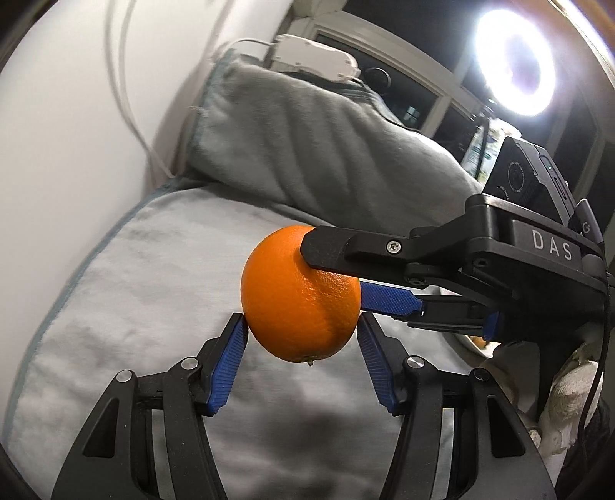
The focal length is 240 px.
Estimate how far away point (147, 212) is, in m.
0.234
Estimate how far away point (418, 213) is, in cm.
33.1
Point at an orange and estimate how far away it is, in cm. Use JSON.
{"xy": [302, 311], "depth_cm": 9.5}
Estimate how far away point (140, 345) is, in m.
0.135
